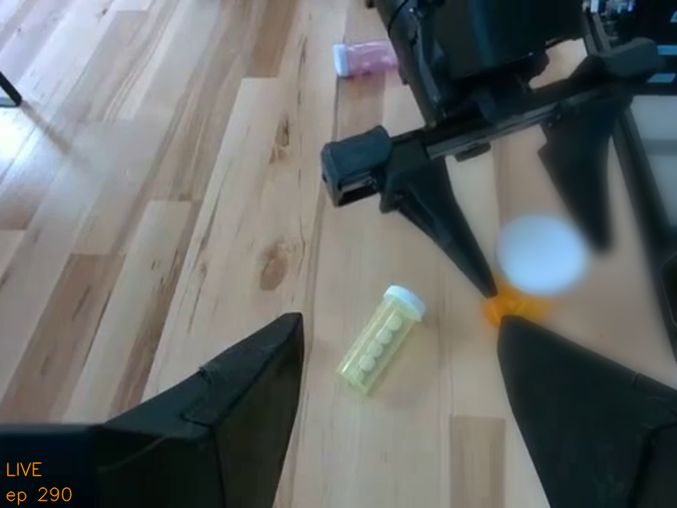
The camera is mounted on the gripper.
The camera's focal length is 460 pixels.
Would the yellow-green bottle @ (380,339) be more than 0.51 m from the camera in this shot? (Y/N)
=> N.
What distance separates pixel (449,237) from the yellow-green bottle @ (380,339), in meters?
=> 0.085
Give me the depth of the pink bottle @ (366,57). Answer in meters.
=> 0.403
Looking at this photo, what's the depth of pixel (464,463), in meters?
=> 0.239
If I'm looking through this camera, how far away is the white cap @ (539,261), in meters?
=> 0.225
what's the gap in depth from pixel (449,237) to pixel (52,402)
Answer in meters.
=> 0.053
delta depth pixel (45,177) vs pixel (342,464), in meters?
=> 0.139
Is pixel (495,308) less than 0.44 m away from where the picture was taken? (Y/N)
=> Y.
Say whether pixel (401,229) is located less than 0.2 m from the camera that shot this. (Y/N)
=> N.
